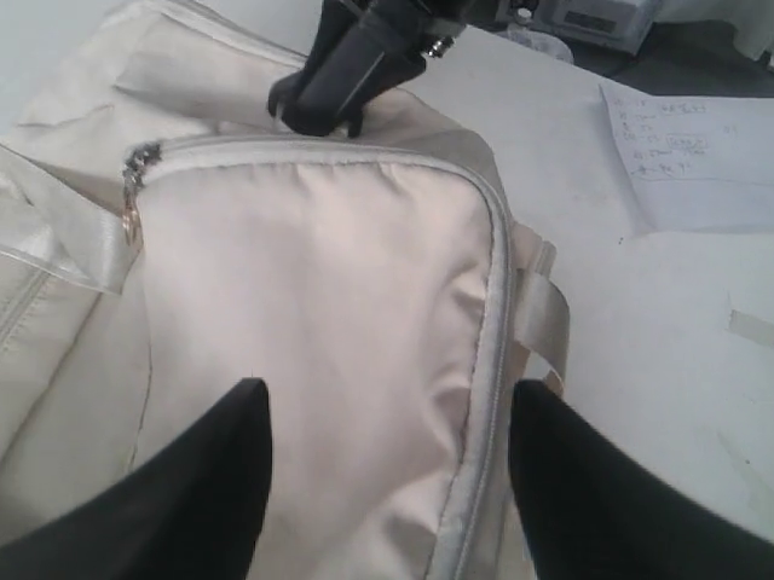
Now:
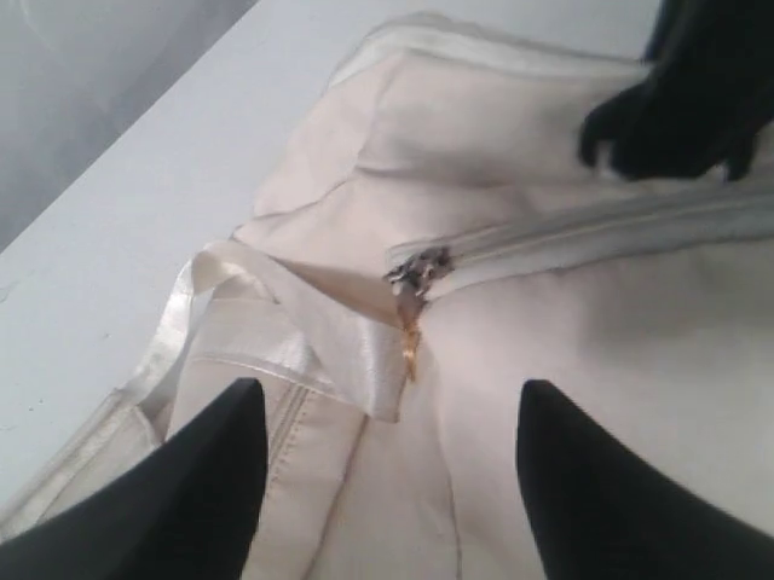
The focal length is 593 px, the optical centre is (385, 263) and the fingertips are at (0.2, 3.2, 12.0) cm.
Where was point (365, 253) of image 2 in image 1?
[114, 161]
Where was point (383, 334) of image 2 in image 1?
[115, 222]
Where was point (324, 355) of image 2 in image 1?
[68, 242]
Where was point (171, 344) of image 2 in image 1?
out of view
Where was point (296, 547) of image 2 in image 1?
[27, 387]
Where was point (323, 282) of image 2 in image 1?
[75, 183]
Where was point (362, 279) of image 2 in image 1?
[109, 183]
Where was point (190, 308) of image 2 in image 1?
out of view
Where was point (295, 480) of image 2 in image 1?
[31, 339]
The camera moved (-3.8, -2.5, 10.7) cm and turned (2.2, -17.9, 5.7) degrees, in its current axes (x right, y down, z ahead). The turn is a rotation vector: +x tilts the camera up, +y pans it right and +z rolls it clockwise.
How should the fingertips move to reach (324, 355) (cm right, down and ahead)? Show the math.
In image 1: (68, 242)
Lens distortion: small
With the camera's turn undone = (68, 242) rotated by (-2.2, 17.9, -5.7) degrees = (278, 286)
Parallax in y = 286 − 355 = -69 px
Pixels from centre = 286 − 263 = 23 px
Depth = (focal length × move down − pixels from centre × move ahead) / parallax = (593 × (-2.5) − 23 × 10.7) / (-69) = (-1482.5 − 246.1) / (-69) = -1728.6 / (-69) = 25.1 cm
Right of the camera = (x − centre x) × depth / focal length = (324 − 385) × 25.1 / 593 = -2.6 cm
Down from the camera = (y − centre y) × depth / focal length = (355 − 263) × 25.1 / 593 = 3.9 cm
From the fingertips = (right, down, depth) − fingertips = (-2.6, 3.9, 25.1) − (0.2, 3.2, 12.0) = (-2.8, 0.7, 13.1) cm
Between the fingers? no
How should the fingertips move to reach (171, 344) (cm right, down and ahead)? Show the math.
In image 1: out of view, so can't triangulate
Depth ≈ 32.2 cm
Right of the camera = (x − centre x) × depth / focal length = (171 − 385) × 32.2 / 593 = -11.6 cm
Down from the camera = (y − centre y) × depth / focal length = (344 − 263) × 32.2 / 593 = 4.4 cm
From the fingertips = (right, down, depth) − fingertips = (-11.6, 4.4, 32.2) − (0.2, 3.2, 12.0) = (-11.8, 1.2, 20.2) cm
Between the fingers? no
